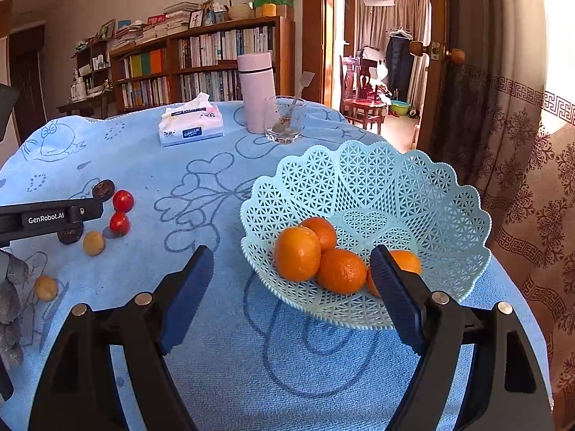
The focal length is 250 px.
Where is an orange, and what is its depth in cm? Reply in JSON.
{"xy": [297, 250], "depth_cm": 16.4}
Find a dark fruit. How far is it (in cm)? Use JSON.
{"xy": [122, 201], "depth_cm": 25.2}
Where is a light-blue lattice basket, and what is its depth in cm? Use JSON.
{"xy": [377, 194], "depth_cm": 26.5}
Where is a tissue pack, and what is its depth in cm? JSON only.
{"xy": [195, 120], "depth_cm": 42.8}
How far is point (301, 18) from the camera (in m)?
1.21
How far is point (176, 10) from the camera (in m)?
1.17
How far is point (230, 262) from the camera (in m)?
0.21
